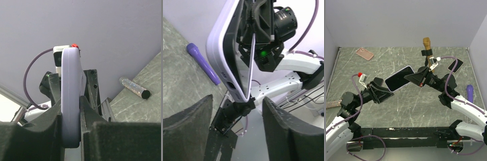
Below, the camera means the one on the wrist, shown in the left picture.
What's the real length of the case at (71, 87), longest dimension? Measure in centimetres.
7.1 cm
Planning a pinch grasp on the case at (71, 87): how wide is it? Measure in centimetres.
1.3 cm
